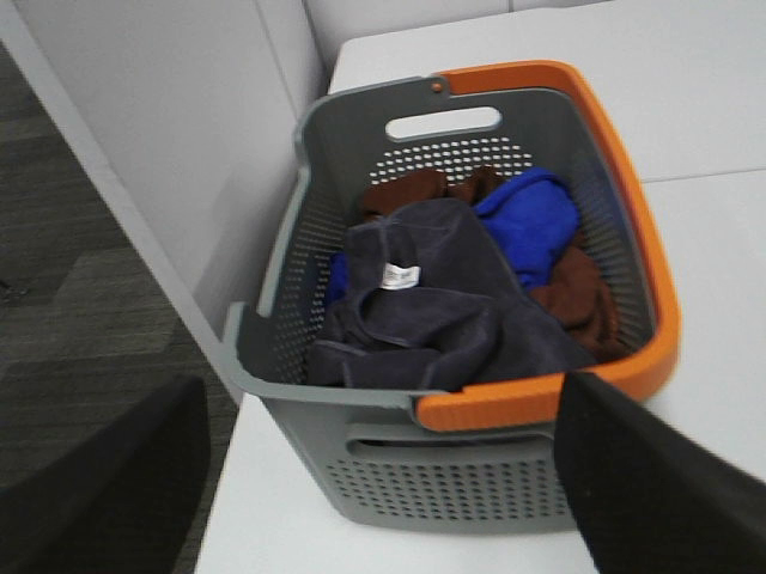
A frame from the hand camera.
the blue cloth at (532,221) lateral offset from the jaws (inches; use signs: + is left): -5.7
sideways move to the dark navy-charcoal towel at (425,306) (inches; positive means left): -1.5
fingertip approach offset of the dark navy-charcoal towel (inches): 12.1
